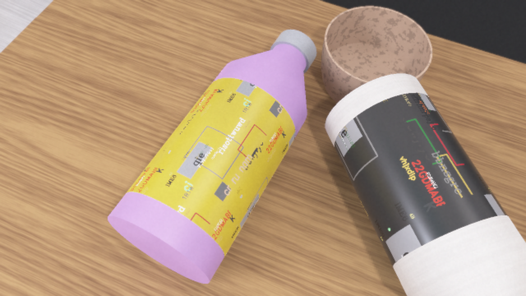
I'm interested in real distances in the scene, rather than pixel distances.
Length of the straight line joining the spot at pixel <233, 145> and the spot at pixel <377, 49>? 6.8 inches
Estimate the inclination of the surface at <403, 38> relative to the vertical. 4°
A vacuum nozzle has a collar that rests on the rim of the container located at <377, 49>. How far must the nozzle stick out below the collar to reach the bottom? 1.3 inches
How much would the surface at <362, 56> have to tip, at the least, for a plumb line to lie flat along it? 90°
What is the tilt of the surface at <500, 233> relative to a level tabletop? 14°
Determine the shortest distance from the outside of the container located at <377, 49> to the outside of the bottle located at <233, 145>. 0.2 inches
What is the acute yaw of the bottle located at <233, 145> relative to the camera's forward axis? 25°
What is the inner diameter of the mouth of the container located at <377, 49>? 2.8 inches
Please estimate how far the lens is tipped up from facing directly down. 31°
